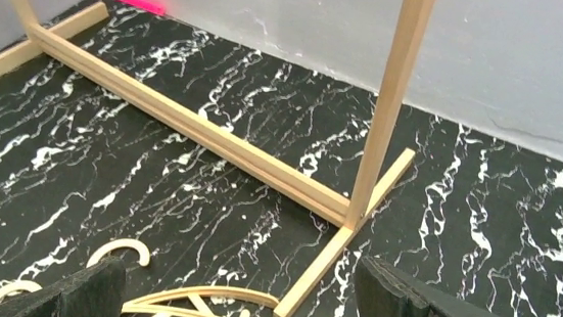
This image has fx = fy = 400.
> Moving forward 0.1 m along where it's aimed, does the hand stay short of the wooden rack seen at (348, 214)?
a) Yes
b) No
a
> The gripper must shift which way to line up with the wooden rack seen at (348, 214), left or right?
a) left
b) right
b
